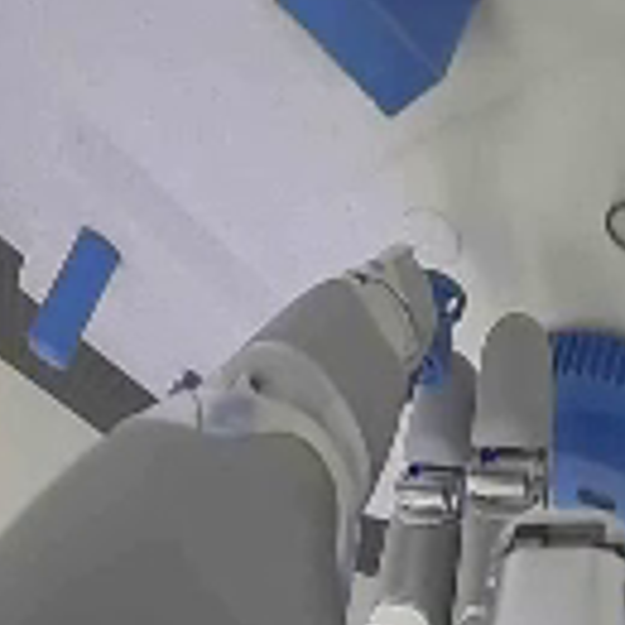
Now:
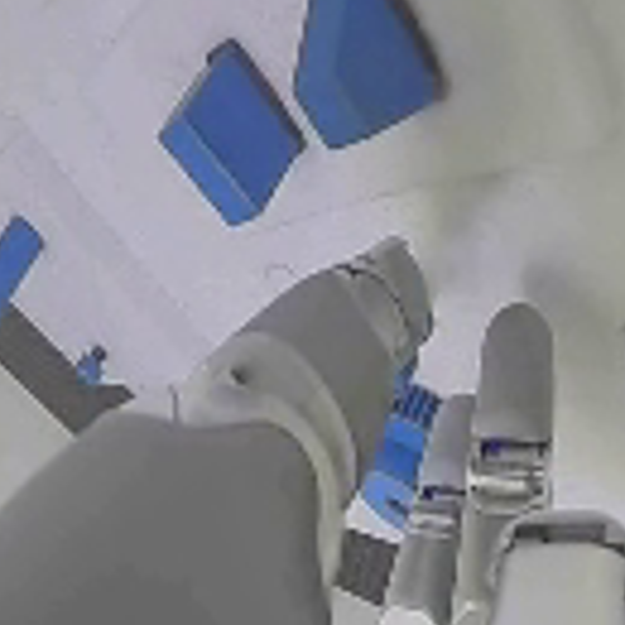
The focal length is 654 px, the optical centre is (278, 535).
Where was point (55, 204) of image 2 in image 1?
[127, 203]
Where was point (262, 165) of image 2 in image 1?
[435, 11]
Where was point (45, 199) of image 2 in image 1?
[115, 200]
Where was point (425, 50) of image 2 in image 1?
out of view
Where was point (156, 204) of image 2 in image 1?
[258, 164]
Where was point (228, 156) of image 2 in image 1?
out of view
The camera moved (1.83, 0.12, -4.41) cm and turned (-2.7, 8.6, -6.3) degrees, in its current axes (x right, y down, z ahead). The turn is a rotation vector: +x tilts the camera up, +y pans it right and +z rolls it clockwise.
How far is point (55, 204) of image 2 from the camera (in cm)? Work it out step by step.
Same point in image 1: (127, 203)
Lens distortion: too large to triangulate
Depth by eye: about 20.8 cm
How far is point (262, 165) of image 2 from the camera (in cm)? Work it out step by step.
Same point in image 1: (435, 11)
Lens distortion: too large to triangulate
Depth by eye: about 11.4 cm
